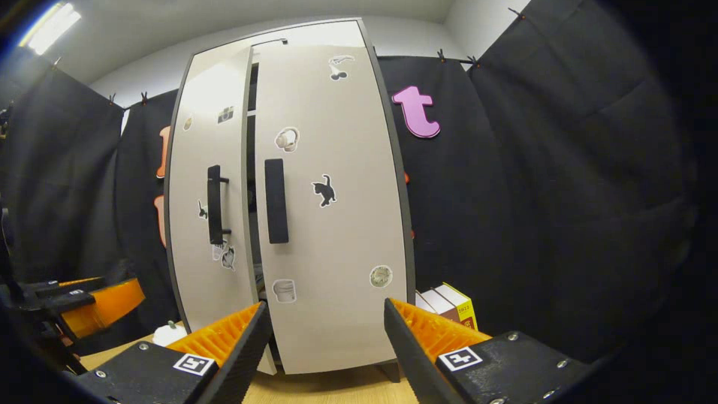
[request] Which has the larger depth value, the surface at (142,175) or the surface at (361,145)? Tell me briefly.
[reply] Probably the surface at (142,175).
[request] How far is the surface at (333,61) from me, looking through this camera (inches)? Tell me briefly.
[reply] Roughly 18.5 in from the viewpoint.
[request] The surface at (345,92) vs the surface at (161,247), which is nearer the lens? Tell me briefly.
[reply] Should be the surface at (345,92).
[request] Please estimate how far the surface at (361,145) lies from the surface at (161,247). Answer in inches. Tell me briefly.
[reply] 39.1 in or so.
